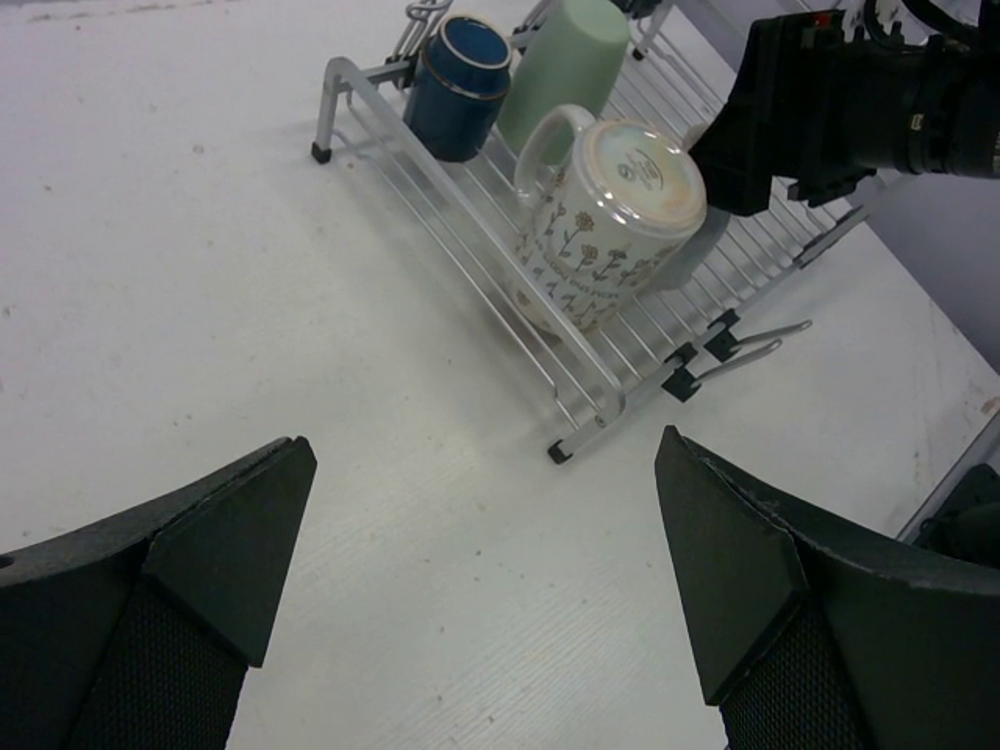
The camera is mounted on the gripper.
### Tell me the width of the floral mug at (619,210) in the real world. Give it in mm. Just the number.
113

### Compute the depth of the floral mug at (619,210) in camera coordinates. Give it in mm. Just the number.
327

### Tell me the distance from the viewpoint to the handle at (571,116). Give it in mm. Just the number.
376

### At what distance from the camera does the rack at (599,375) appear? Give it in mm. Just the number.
361

